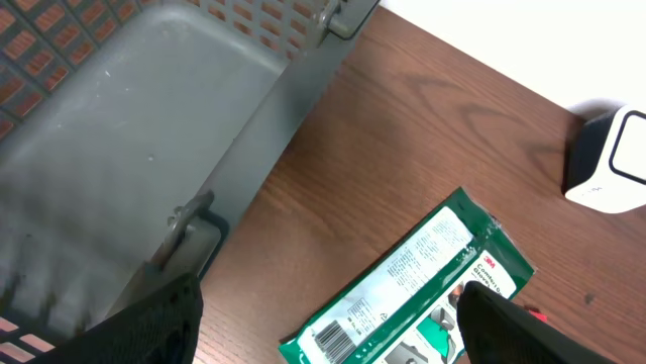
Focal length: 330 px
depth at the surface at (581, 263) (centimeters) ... 43.8
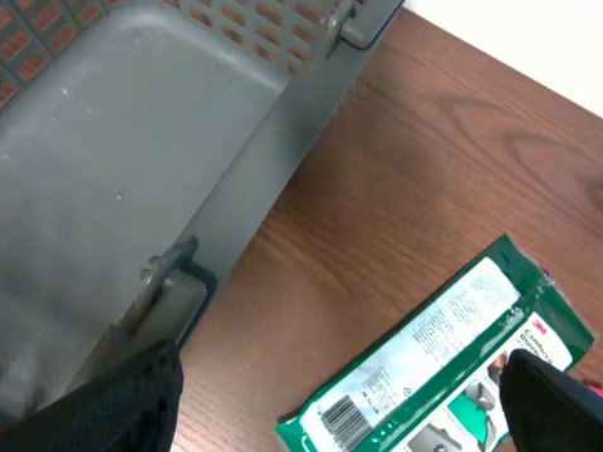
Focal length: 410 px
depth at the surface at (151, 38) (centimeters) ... 41.9
